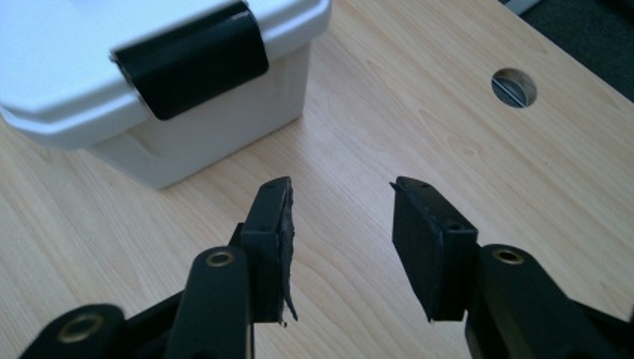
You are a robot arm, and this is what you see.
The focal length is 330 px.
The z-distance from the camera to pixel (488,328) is 6.7 cm.
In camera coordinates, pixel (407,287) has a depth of 26.4 cm.
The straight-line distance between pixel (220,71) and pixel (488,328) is 15.7 cm.
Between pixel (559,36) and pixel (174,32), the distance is 156.1 cm.
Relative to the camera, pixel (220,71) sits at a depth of 16.6 cm.
